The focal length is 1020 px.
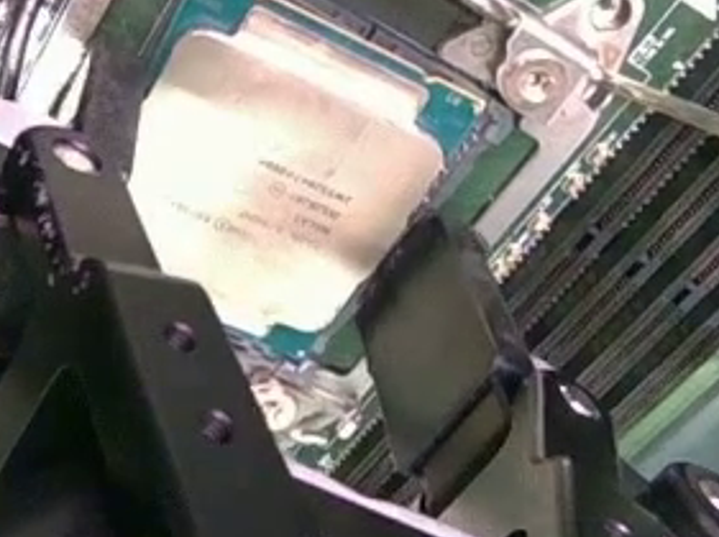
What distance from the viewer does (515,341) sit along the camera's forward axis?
0.425 ft

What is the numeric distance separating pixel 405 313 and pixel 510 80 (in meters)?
0.036

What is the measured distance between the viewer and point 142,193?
0.482 ft

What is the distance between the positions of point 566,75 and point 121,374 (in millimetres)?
88

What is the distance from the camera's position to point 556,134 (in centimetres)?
15.7

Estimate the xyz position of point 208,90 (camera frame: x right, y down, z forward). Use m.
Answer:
(-0.021, -0.025, 0.140)

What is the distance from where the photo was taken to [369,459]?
190 millimetres

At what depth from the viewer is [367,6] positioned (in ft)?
0.466

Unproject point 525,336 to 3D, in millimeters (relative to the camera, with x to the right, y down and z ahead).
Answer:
(28, 11, 178)

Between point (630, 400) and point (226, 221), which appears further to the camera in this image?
point (630, 400)

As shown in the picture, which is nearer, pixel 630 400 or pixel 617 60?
pixel 617 60

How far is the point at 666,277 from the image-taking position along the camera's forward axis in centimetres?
17.4

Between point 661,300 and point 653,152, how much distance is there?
0.028 meters

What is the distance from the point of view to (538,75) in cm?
14.5

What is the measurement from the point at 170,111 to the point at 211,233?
0.82 inches

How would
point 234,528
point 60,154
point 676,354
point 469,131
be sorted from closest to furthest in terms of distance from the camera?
1. point 234,528
2. point 60,154
3. point 469,131
4. point 676,354

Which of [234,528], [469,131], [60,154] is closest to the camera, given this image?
[234,528]

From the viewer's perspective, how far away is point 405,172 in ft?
0.493

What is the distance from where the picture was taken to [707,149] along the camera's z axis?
16.2 cm

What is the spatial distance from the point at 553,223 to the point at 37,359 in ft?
0.318

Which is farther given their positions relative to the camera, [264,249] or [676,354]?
[676,354]

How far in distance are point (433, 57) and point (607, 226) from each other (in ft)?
0.135

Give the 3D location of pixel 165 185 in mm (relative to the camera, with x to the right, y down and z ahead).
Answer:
(-29, -12, 147)
